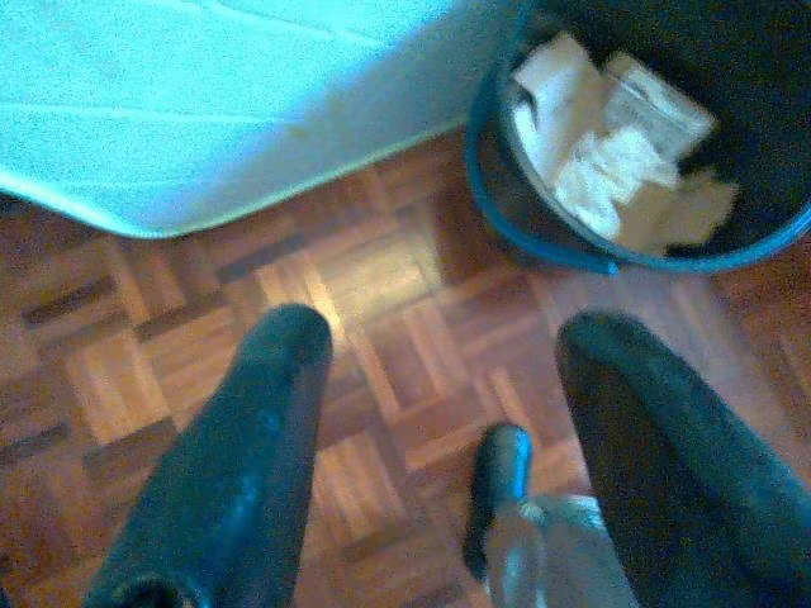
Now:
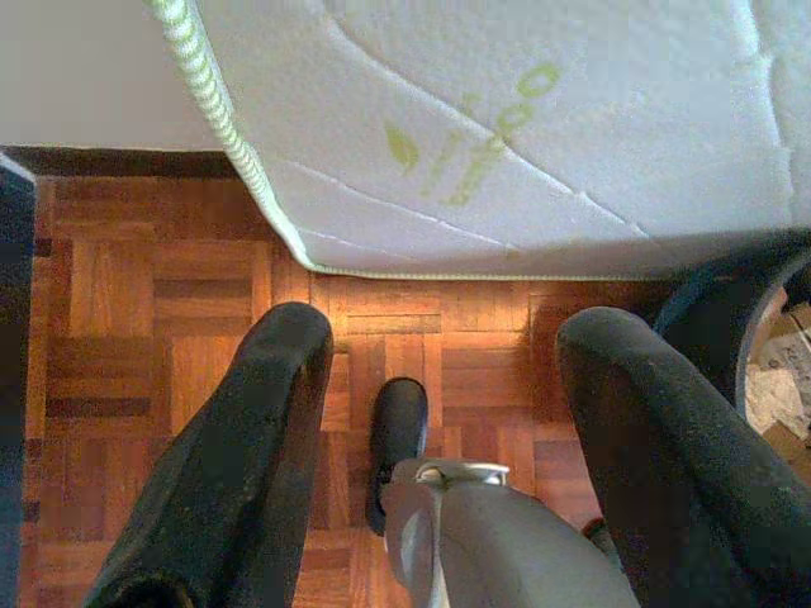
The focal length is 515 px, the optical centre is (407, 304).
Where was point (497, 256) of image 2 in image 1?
[288, 142]
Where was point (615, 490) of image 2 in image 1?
on the gripper
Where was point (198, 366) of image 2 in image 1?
[96, 374]
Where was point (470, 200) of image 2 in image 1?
[117, 64]
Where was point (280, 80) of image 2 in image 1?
out of view
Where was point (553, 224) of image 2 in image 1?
[257, 67]
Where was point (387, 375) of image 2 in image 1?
[273, 310]
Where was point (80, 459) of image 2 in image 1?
[26, 502]
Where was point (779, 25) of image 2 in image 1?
out of view
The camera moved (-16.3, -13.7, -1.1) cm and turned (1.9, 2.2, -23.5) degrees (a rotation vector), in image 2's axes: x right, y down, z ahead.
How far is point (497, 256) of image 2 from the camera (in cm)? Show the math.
In image 1: (288, 142)
Lens distortion: small
Without the rotation = (288, 142) rotated by (-1.9, -2.2, 23.5) degrees = (340, 121)
Disparity in x = 340 - 497 = -157 px
Pixels from centre = 340 - 407 = -67 px
Depth = (focal length * move right - pixels from centre * move ahead) / disparity = (515 * (-16.3) - (-67) * (-1.1)) / (-157) = (-8394.5 - 73.7) / (-157) = -8468.2 / (-157) = 53.9 cm
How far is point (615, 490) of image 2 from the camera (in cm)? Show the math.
In image 1: it moves with the camera, so can't triangulate
Depth ~ 8.2 cm
